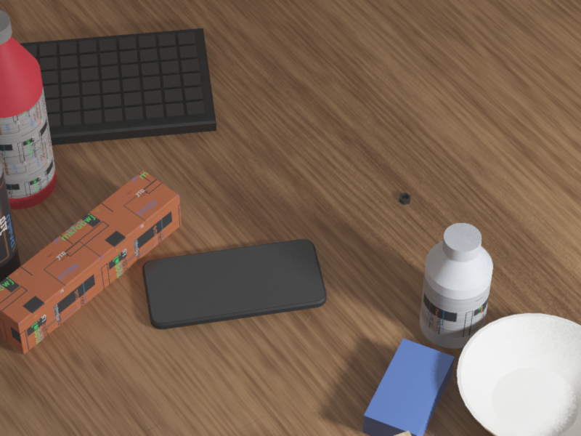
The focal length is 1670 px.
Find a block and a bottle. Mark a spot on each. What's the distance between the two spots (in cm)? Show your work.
Block: pixel (409, 391), depth: about 132.7 cm
Bottle: pixel (455, 288), depth: about 132.7 cm
Gap in the image plane: about 9.0 cm
Depth gap = 132.7 - 132.7 = 0.0 cm
Distance = sqrt(gap in the image plane^2 + depth gap^2) = sqrt(9.0^2 + 0.0^2) = 9.0 cm
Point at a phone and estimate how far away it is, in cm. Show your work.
Position in the image: (233, 284)
Edge pixels: (146, 296), (320, 271)
Span in the image = sqrt((320 - 146)^2 + (296 - 271)^2) = 176 px
Actual span: about 15.0 cm
Distance = focal length * actual span / span in the image = 1670 * 15.0 / 176 = 142.3 cm
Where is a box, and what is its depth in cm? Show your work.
Position in the image: (86, 259)
Edge pixels: (63, 233), (106, 286)
Span in the image = sqrt((106 - 63)^2 + (286 - 233)^2) = 68 px
Actual span: about 5.8 cm
Distance = focal length * actual span / span in the image = 1670 * 5.8 / 68 = 142.4 cm
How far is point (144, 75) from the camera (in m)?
1.573
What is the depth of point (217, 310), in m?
1.400
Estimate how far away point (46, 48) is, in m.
1.596
